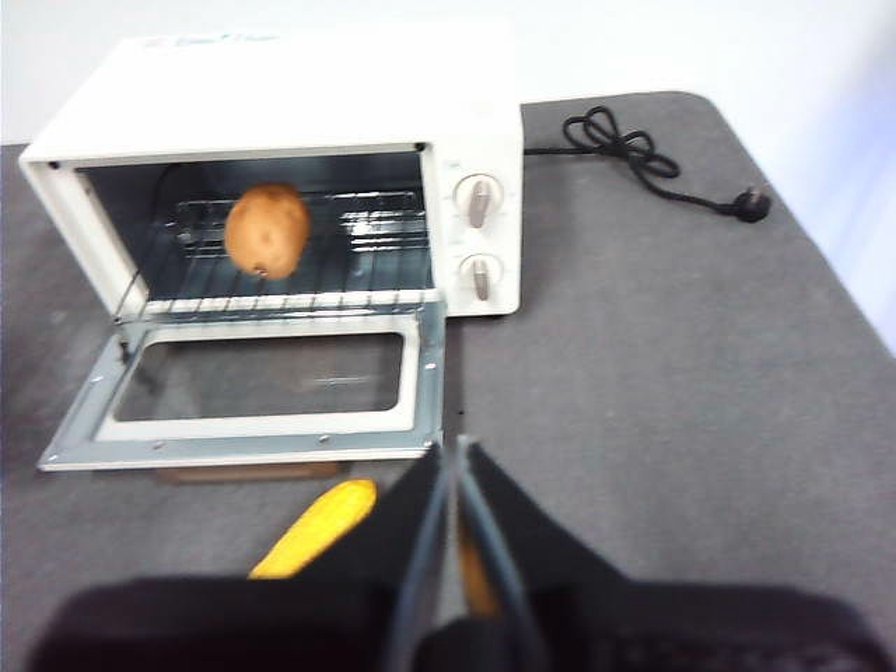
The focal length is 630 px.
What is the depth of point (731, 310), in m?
0.592
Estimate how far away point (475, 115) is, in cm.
45.0
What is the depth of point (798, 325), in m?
0.575
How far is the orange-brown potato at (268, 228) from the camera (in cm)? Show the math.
Actual size ≈ 6.1 cm
Opposite edges: (228, 218), (305, 238)
Size in the image = √((305 − 228)² + (238 − 218)²) = 80 px
Depth = focal length × actual size / size in the image = 630 × 6.1 / 80 = 48.0 cm
